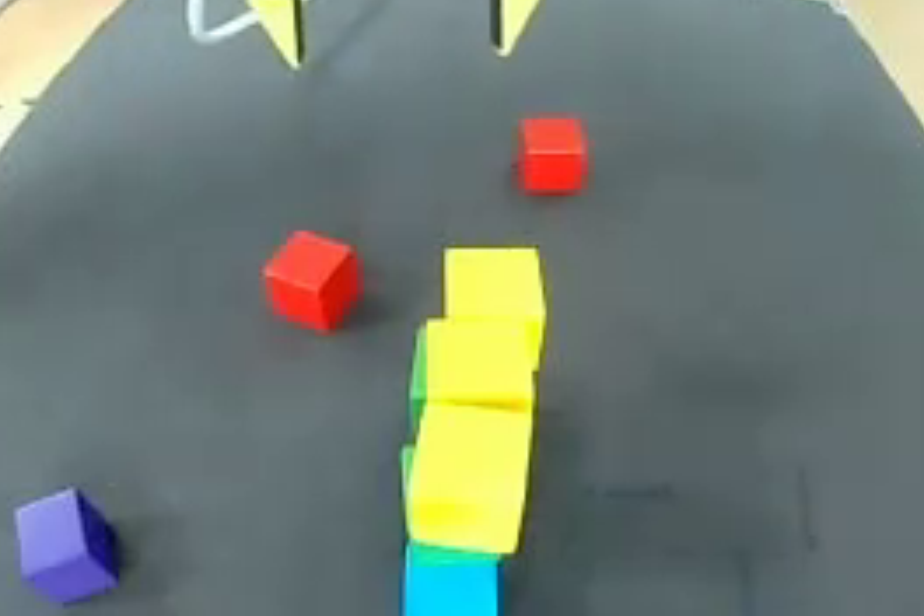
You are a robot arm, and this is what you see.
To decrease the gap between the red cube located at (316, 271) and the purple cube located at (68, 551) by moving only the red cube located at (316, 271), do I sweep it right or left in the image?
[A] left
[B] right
A
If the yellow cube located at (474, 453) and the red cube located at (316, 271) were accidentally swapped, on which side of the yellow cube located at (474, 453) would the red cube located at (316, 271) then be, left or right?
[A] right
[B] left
A
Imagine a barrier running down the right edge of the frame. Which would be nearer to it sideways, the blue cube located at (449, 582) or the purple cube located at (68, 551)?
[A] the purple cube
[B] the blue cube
B
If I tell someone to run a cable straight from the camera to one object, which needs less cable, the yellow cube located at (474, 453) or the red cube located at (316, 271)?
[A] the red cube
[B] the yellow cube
B
